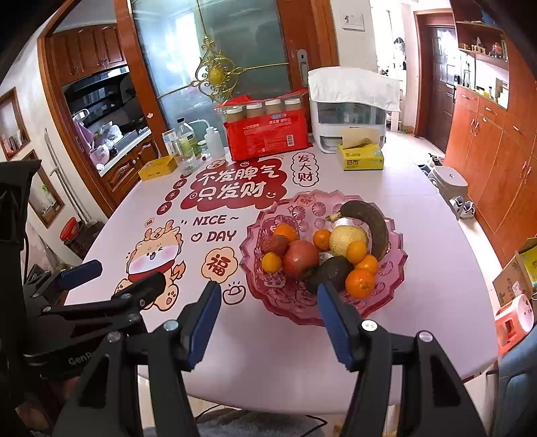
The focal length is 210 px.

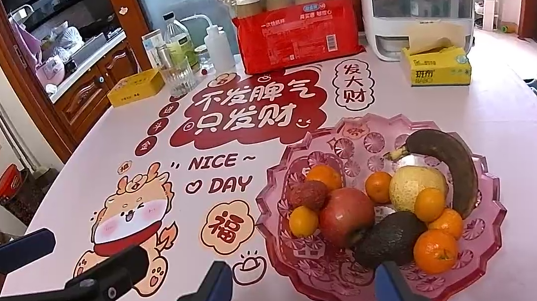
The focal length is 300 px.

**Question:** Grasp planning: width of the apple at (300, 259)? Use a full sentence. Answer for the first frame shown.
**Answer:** The width of the apple at (300, 259) is 2.6 in.

